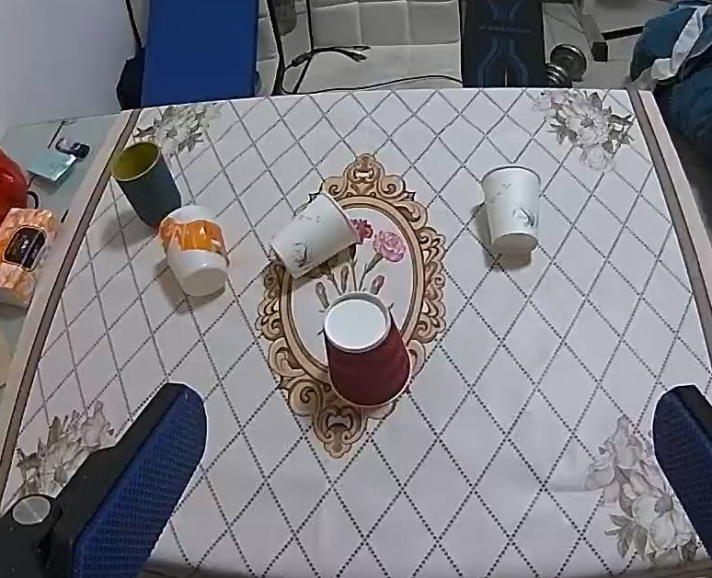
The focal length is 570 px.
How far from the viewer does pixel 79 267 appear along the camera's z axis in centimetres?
73.9

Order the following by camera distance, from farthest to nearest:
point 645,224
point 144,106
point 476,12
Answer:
point 476,12
point 144,106
point 645,224

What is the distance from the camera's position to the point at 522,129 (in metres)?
0.760

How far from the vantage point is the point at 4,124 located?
94.3cm

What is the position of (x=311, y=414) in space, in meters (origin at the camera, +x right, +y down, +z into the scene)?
(-0.048, 0.131, 0.582)

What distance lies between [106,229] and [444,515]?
590 mm

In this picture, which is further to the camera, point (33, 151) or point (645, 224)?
point (33, 151)

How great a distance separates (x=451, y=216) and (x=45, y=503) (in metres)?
0.642

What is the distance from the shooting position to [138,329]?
668 millimetres

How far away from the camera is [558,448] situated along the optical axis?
0.524 meters

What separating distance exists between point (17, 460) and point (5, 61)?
0.776 m

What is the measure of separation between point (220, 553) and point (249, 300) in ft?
0.963

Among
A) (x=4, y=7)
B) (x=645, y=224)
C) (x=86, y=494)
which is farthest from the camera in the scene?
(x=4, y=7)

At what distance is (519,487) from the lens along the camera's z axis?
51.0 centimetres

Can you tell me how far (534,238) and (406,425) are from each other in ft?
0.815

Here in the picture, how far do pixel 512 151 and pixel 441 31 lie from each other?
781 mm

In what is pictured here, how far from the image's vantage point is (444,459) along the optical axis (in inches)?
21.16

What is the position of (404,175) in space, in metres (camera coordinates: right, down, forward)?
(0.063, -0.148, 0.735)

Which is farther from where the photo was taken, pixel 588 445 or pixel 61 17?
pixel 61 17

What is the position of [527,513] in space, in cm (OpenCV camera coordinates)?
(15.6, 21.7, 49.5)

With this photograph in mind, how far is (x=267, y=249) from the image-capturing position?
0.703 metres

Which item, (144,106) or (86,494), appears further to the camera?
(144,106)

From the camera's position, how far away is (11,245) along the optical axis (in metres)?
0.703
